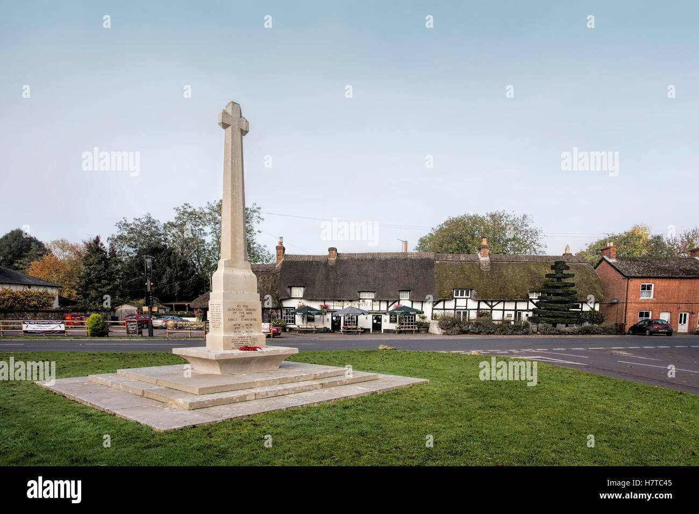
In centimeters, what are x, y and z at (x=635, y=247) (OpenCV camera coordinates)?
(4761, -157, 7006)

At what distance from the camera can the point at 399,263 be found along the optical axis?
42906 millimetres

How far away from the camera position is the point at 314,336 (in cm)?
3325

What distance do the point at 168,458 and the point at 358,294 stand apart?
3527cm

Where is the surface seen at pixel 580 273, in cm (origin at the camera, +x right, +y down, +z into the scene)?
(2368, 168, 4312)

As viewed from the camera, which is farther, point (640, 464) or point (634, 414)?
point (634, 414)

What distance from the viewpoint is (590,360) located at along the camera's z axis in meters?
18.0

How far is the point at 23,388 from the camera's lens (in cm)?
970

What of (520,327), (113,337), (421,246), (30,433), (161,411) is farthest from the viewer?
(421,246)

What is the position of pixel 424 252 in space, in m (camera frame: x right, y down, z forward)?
(7.74, -0.42, 43.41)

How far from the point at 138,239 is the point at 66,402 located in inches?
2263

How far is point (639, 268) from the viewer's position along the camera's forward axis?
136ft

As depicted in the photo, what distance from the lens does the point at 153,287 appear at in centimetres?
5391

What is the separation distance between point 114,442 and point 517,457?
545 cm

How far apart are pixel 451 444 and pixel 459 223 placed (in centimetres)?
6004

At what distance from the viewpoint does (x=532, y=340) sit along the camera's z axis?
30250 mm

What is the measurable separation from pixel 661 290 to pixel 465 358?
3457cm

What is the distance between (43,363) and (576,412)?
15983mm

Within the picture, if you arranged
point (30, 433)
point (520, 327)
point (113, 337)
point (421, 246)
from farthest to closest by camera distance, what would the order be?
1. point (421, 246)
2. point (520, 327)
3. point (113, 337)
4. point (30, 433)

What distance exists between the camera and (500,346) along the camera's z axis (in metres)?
24.5

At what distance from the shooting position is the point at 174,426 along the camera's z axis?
21.3 ft

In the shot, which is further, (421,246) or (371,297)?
(421,246)
